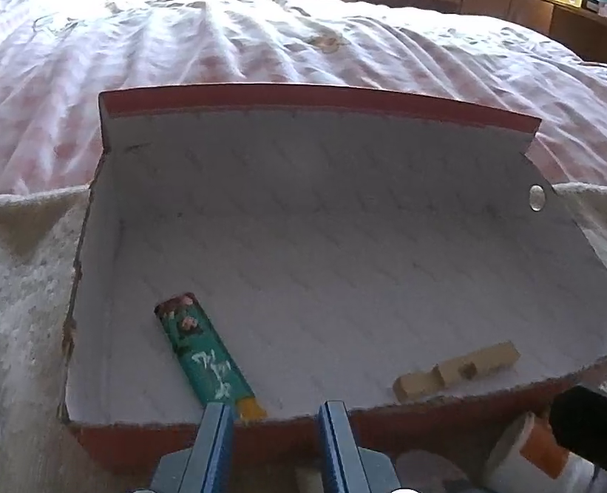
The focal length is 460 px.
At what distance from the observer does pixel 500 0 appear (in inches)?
86.60

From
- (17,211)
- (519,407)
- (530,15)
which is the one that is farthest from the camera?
(530,15)

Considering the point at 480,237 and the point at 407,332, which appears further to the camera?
the point at 480,237

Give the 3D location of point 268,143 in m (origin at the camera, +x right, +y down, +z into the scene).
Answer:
(-0.020, -0.061, 0.261)

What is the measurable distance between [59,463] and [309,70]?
42.5 cm

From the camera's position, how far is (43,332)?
0.21 m

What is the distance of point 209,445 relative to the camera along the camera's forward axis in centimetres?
9.4

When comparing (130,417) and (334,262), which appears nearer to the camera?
(130,417)

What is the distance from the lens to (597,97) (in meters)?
0.61

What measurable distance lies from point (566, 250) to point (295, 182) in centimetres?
18.3

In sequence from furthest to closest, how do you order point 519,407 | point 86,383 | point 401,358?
point 401,358
point 519,407
point 86,383

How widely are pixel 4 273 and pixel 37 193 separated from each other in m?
0.07

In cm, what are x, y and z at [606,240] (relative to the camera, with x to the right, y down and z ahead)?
(27.1, -1.3, 34.3)

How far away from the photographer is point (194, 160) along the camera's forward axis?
25.8cm

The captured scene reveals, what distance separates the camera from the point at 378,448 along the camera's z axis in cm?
19.0

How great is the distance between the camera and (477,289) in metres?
0.27

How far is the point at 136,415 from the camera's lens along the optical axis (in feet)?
0.61

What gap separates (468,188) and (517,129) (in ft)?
0.19

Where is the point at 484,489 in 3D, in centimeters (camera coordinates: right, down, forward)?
(8.1, 10.4, 16.7)

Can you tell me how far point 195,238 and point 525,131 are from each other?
22.8 centimetres

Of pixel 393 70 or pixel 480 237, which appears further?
pixel 393 70

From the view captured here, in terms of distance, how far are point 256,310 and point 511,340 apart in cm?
15.0

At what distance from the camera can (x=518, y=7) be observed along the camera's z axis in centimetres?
215.0
